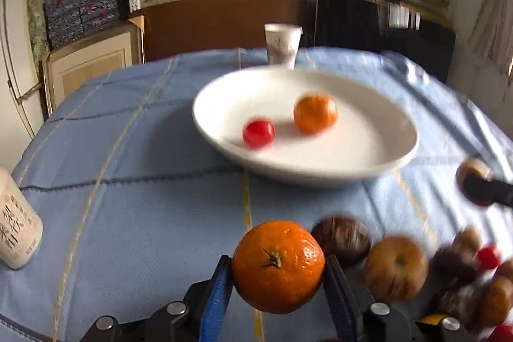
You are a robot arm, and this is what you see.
**Next: the dark wrinkled fruit @ [344, 238] or the white plate, which is closer to the camera?**
dark wrinkled fruit

**Width across the red cherry tomato @ [257, 131], please. (in metres) Leave out the unit.**
0.031

**How much distance lies between the paper cup @ [281, 37] and the red cherry tomato @ [257, 131], point to point? (in metres) Leave out the unit.**
0.289

**The red cherry tomato @ [257, 131] and the paper cup: which of them is farther from the lens?**
paper cup

**what is distance between the white plate @ [373, 138] and the dark wrinkled fruit @ [344, 238]
(in metres) Leave out the unit.**
0.166

